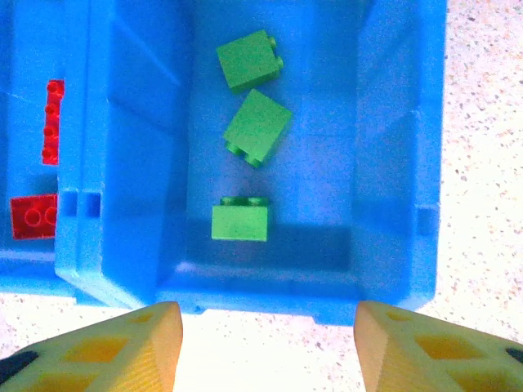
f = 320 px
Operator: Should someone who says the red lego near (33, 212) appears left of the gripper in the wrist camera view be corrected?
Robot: No
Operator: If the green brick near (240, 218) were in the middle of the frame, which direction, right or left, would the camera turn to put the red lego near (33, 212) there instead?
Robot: Left
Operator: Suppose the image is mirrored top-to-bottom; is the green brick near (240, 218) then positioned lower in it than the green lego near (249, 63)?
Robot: No
